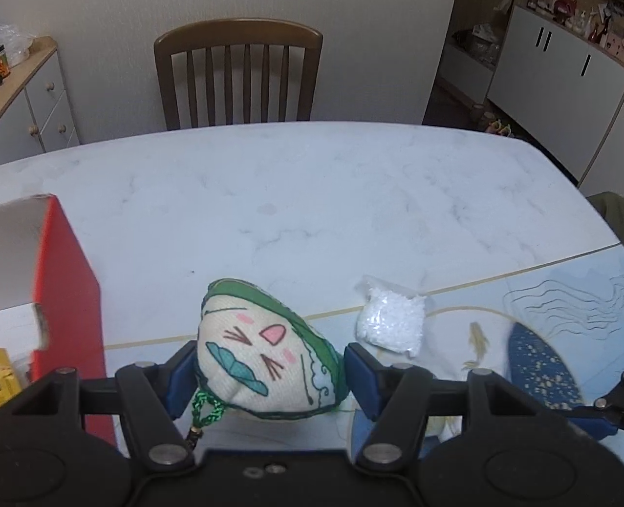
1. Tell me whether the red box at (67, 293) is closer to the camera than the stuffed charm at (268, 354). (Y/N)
N
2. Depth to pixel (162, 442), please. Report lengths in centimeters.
5.9 centimetres
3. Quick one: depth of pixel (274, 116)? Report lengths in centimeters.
104.8 centimetres
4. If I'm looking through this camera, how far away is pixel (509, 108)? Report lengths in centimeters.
211.1 centimetres
